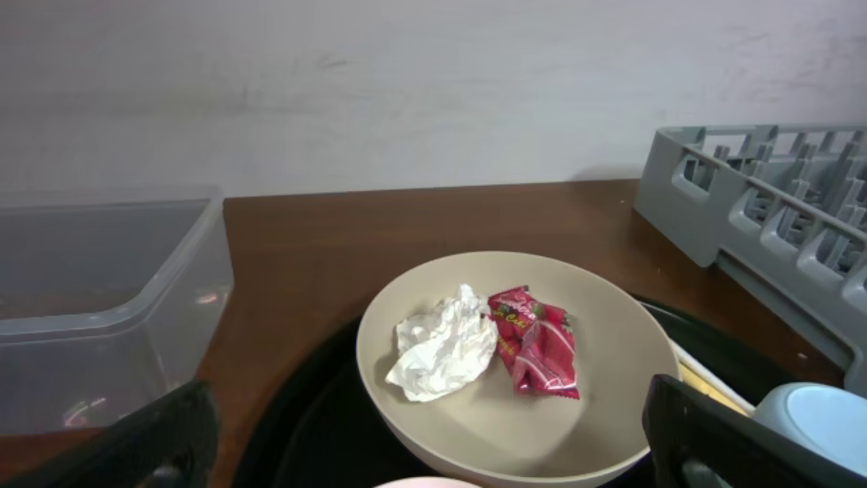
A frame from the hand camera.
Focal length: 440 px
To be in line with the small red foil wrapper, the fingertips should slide 2.8 inches to the right.
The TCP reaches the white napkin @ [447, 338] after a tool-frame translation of 0.3 inches to the right, 4.3 inches down and 6.3 inches forward.
